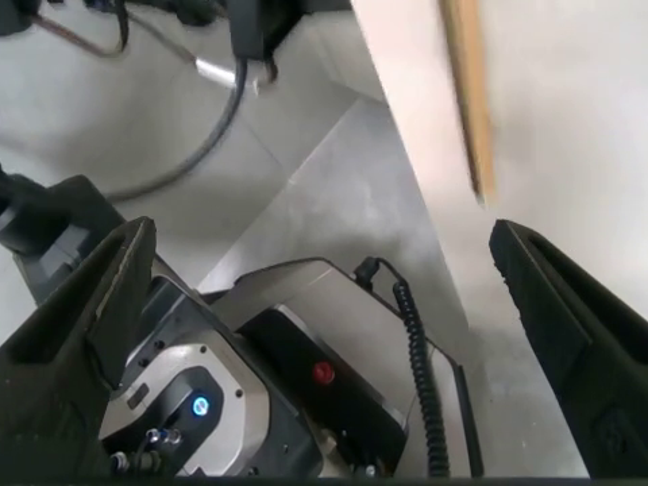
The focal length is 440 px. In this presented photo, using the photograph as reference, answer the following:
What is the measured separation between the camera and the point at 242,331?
2.391 feet

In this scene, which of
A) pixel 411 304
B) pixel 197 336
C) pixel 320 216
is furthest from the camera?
pixel 320 216

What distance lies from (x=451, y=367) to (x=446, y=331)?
0.164 meters

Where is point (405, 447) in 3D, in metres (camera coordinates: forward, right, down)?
(0.604, 0.109, 0.276)

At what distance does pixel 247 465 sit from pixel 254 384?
0.241ft

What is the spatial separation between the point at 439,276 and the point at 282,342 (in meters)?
0.318

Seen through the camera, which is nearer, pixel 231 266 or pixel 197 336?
pixel 197 336

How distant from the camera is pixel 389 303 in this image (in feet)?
2.550

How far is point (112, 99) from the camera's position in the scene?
745 mm

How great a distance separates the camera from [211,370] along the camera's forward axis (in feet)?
1.450

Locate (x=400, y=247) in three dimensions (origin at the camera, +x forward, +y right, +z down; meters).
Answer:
(0.885, 0.148, 0.009)

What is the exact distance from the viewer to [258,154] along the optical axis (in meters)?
0.986

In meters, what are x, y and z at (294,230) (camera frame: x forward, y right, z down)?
(1.037, -0.069, -0.030)

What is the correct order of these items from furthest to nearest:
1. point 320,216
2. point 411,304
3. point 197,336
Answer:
point 320,216, point 411,304, point 197,336

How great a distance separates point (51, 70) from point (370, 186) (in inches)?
24.36

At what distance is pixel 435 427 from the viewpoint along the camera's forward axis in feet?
1.943

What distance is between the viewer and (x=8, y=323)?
784 millimetres

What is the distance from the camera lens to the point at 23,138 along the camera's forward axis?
689 millimetres

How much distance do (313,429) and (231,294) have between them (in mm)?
400

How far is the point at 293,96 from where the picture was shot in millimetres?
940

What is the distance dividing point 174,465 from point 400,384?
33.2cm

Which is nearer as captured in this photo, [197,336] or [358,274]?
[197,336]

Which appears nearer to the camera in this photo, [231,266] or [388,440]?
[388,440]
